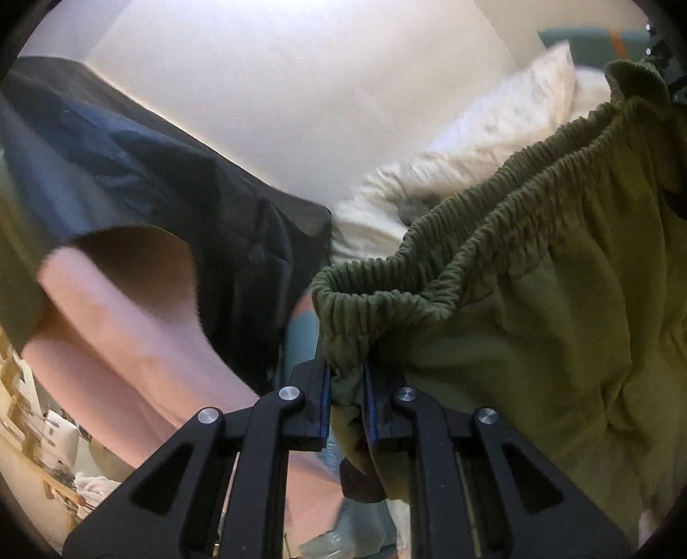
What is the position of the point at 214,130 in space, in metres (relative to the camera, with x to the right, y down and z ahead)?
(-0.564, -0.631, 0.908)

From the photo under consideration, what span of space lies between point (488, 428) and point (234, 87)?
1238mm

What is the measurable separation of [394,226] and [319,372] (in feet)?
1.90

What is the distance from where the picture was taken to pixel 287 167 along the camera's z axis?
3.480 feet

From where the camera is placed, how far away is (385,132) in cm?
103.4

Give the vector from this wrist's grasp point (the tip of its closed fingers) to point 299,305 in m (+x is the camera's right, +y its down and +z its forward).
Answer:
(-0.092, 0.020, 0.396)

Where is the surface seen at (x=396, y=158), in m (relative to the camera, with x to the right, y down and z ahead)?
(0.230, -0.543, 1.099)

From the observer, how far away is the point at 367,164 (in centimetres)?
110.1

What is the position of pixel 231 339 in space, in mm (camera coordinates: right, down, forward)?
(-225, 120, 479)

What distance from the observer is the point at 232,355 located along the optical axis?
1.555 feet

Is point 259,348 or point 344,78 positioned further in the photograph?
point 344,78

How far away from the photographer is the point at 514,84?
73.2cm

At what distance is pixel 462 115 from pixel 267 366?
1.29 metres

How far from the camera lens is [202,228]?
0.45 m

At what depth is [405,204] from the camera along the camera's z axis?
72.1 cm

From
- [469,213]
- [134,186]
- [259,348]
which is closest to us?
[469,213]

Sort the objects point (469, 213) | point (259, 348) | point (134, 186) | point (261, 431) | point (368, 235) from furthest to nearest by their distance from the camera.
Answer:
point (368, 235), point (259, 348), point (134, 186), point (469, 213), point (261, 431)

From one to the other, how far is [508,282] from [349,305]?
98 millimetres

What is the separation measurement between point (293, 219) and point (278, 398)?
1.793 ft

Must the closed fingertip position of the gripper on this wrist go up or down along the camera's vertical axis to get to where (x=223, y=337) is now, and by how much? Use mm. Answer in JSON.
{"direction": "down", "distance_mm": 82}

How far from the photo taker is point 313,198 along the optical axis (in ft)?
3.77

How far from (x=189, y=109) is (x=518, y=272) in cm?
126.5

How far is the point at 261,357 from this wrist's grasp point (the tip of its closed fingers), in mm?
413

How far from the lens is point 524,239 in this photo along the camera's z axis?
0.12 m

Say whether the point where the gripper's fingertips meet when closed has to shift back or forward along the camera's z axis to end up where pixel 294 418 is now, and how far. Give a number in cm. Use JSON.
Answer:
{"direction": "back", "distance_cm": 6.0}

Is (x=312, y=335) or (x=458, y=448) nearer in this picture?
(x=458, y=448)

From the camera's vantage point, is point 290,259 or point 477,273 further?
point 290,259
